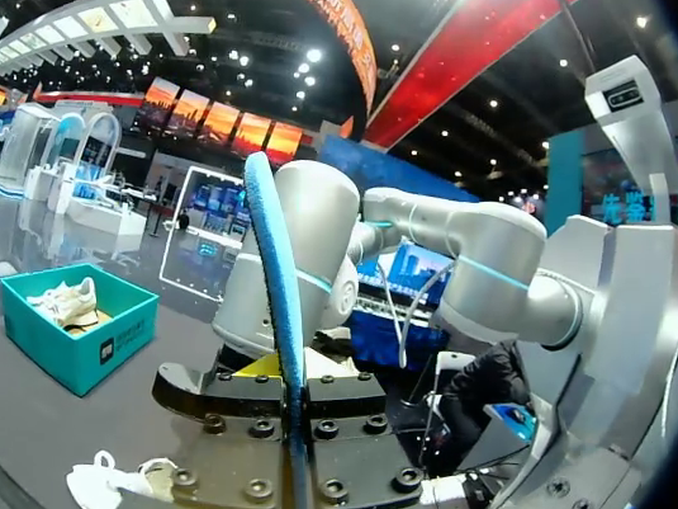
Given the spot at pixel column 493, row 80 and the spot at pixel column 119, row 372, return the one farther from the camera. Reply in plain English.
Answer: That would be the spot at pixel column 493, row 80.
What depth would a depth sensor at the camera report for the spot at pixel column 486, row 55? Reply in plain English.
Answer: Estimated at 7.8 feet.
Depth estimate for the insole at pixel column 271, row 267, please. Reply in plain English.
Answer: It's 0.3 feet away.
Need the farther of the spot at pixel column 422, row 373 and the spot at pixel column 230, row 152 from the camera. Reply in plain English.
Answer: That's the spot at pixel column 230, row 152.
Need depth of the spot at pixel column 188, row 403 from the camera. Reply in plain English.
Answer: 0.6 feet.
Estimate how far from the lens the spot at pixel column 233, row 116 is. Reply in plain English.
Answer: Maybe 18.6 feet.
